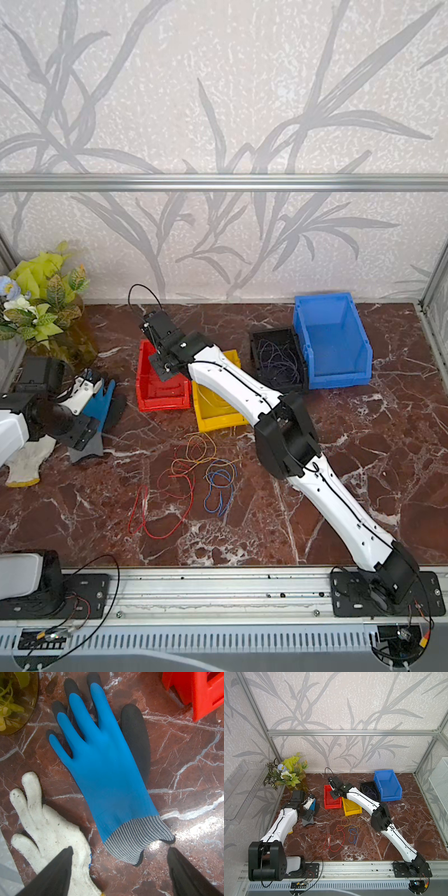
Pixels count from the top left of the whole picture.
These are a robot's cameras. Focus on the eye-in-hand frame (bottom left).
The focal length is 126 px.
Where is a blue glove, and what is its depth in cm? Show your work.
Position in the image: (105, 765)
Endpoints: (69, 701), (142, 851)
Apparent size = sqrt((142 - 69)^2 + (851 - 701)^2) = 167 px
Real size: about 19.0 cm
Distance = focal length * real size / apparent size = 126 * 19.0 / 167 = 14.3 cm
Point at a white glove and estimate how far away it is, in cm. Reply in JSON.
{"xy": [49, 827], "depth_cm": 19.0}
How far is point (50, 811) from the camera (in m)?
0.19
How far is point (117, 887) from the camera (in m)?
0.20
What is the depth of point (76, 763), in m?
0.17
